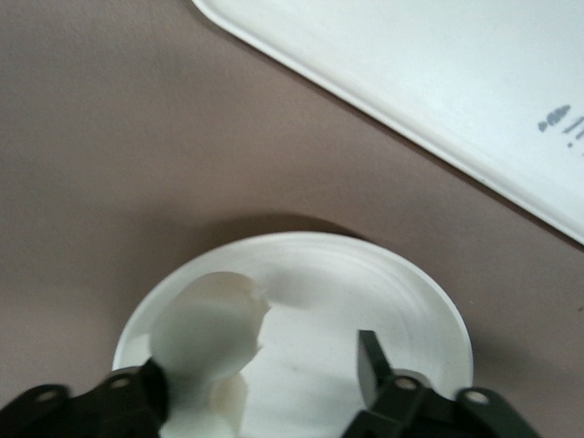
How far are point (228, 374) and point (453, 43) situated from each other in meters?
0.17

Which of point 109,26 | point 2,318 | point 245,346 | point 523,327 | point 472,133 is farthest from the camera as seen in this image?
point 523,327

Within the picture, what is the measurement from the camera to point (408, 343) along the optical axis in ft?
0.69

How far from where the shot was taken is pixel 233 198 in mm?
180

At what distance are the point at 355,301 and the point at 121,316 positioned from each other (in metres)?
0.13

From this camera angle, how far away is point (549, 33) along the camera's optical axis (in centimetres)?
16.1

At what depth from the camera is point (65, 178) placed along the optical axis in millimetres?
172

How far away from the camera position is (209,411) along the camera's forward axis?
0.405 feet

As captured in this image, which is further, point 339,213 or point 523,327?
point 523,327

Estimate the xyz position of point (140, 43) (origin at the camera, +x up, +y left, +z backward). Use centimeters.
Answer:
(7.9, 6.8, -15.4)

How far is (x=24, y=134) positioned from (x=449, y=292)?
0.775ft

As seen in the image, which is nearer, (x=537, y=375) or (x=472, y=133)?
(x=472, y=133)

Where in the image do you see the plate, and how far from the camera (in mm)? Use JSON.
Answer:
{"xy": [401, 301], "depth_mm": 198}

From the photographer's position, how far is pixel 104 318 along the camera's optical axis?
0.654 feet

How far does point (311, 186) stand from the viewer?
0.18m

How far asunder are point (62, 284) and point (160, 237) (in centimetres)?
6.2

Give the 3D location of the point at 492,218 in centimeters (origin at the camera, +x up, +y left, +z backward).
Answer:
(0.2, -10.7, -19.1)

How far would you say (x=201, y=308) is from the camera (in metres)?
0.12
